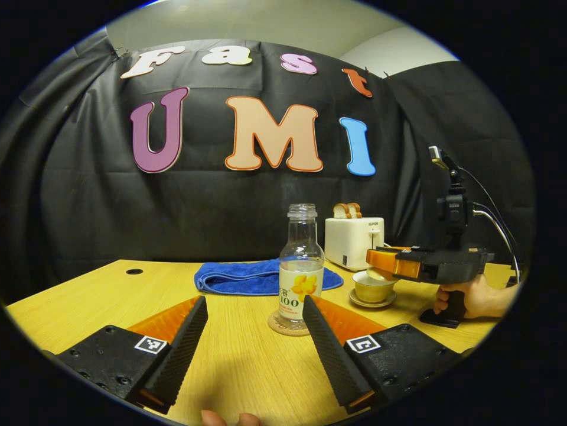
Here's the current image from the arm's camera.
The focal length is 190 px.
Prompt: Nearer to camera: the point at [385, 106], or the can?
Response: I don't see any can in this image.

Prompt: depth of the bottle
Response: 21.9 cm

